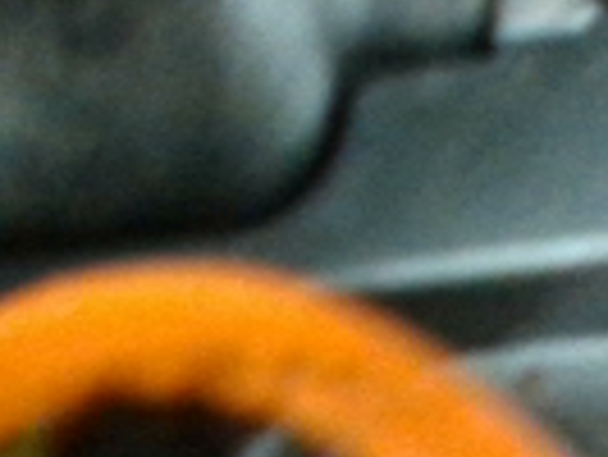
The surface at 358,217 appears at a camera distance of 64 mm.
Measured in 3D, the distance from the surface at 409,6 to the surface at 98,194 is 17 mm.
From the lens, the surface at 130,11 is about 59 mm away.
